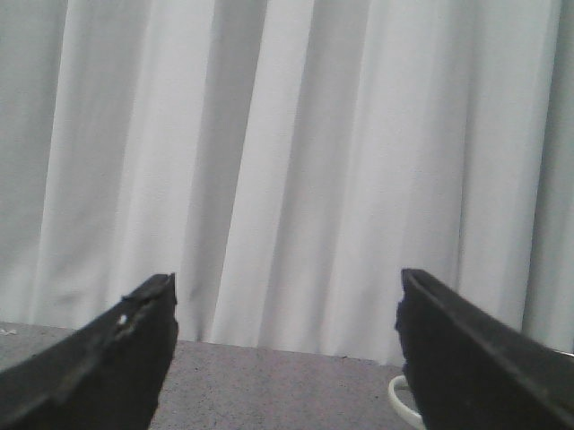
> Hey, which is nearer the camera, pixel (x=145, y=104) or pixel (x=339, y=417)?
pixel (x=339, y=417)
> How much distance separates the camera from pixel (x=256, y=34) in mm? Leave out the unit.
650
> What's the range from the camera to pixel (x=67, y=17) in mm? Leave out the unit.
636
